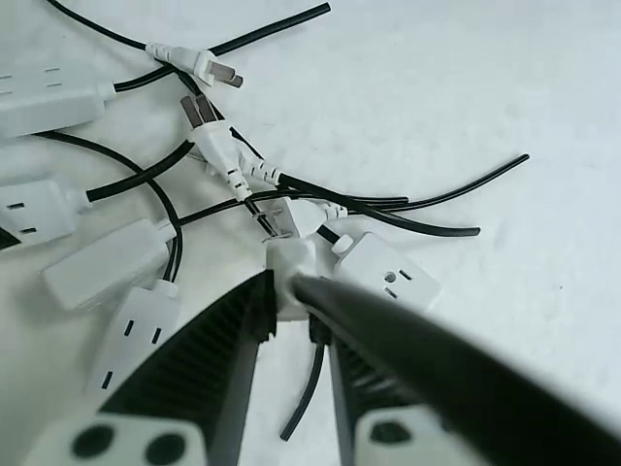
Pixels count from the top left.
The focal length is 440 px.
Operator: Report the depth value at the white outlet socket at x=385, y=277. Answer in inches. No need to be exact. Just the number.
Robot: 9
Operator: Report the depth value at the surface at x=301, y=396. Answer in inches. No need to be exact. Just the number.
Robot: 8
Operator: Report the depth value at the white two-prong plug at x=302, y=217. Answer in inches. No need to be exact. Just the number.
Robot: 9
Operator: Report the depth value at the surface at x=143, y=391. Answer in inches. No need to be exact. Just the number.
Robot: 3
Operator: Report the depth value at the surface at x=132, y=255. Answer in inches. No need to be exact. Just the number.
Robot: 8
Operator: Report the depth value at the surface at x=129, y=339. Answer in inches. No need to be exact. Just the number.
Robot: 7
